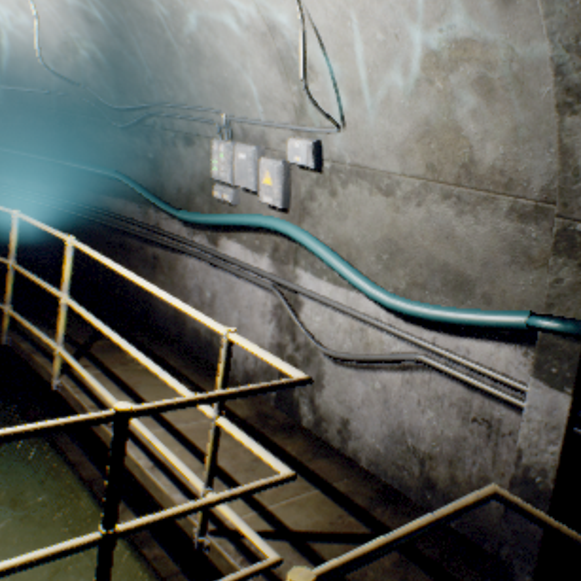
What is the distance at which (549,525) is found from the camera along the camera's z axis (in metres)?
1.98

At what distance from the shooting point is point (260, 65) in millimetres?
4927

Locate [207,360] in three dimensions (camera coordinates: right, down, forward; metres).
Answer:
(-0.79, 0.69, 6.53)

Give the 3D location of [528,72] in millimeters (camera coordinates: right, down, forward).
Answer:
(1277, -1164, 2988)

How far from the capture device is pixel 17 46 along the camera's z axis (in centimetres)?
766

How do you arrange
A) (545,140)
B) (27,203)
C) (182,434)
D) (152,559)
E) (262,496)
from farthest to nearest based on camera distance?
(27,203), (182,434), (152,559), (262,496), (545,140)

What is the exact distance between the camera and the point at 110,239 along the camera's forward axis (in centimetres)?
772

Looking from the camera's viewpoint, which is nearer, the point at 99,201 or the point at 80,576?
the point at 80,576

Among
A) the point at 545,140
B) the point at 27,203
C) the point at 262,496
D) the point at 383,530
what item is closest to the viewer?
the point at 545,140

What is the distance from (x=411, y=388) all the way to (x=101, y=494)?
8.96 feet

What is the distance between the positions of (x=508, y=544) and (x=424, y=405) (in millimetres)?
1039

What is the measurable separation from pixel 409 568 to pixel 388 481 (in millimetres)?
916

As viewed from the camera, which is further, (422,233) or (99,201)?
(99,201)

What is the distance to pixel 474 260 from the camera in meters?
3.77

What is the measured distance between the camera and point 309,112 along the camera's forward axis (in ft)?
15.5

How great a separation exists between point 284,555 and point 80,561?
208 cm

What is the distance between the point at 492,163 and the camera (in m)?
3.47

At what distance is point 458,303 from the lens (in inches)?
154

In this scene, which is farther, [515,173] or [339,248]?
[339,248]

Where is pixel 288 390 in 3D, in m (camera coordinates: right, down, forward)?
(0.03, 0.86, 5.46)

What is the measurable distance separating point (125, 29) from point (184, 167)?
1471 mm

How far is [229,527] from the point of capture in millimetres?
3903

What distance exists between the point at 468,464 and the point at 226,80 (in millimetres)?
3819
